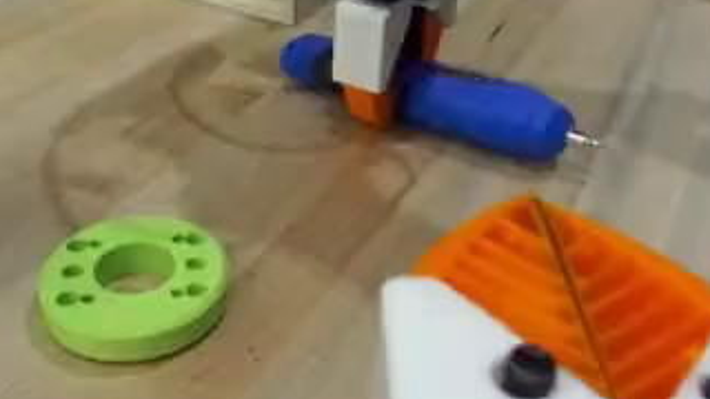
point (318, 193) distance from lens ... 0.48 m.
3D dist point (424, 114) to point (65, 171) ... 0.23 m.
point (112, 280) depth ... 0.40 m.
point (424, 114) distance to camera ... 0.52 m.
